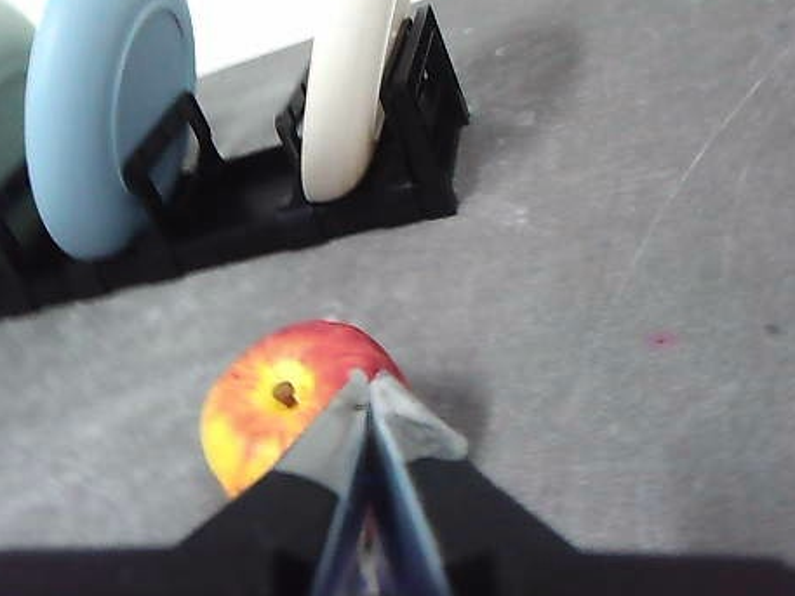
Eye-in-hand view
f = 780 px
the apple @ [268, 403] left/right of gripper:
left
remaining stroke from the jaw tips to the apple @ [268, 403]:
10.3 cm
